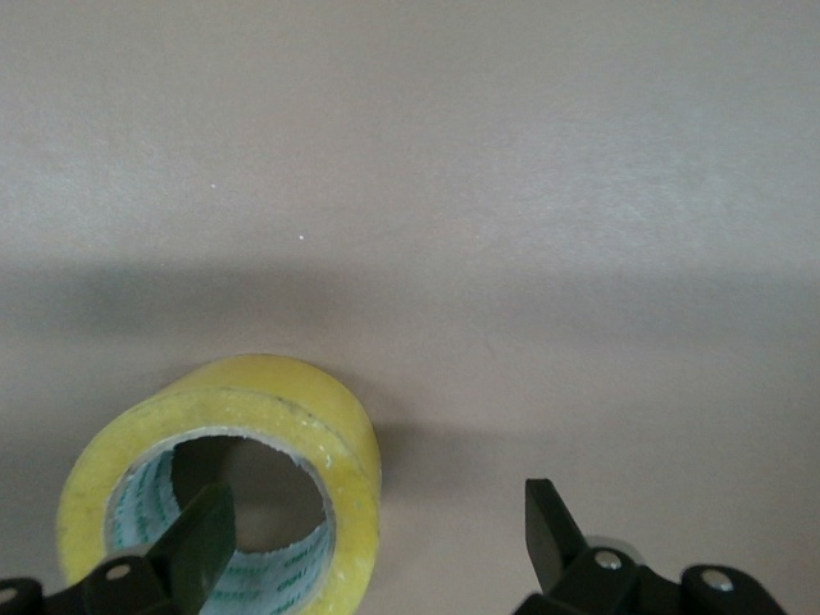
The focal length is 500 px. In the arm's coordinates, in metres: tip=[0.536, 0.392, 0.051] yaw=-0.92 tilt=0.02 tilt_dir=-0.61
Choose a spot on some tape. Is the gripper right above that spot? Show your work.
Tape: pixel (279, 402)
Going straight down, the gripper lands at: (381, 484)
Error right in the image ≈ -0.031 m
Error up in the image ≈ 0.032 m
Image right, in the arm's axes = (cos(yaw), sin(yaw)) = (cos(-0.92), sin(-0.92)) = (0.606, -0.796)
Image up, in the arm's axes = (-sin(yaw), cos(yaw)) = (0.796, 0.606)
Move = error right * image right + error up * image up = -0.031 * (0.606, -0.796) + 0.032 * (0.796, 0.606) = (0.007, 0.044) m
New position = tip + move = (0.536, 0.392) + (0.007, 0.044) = (0.543, 0.436) m
Distance to move = sqrt(0.007^2 + 0.044^2) = 0.045 m
Lined up (within 0.02 m)? 0.045 >= 0.02, so no
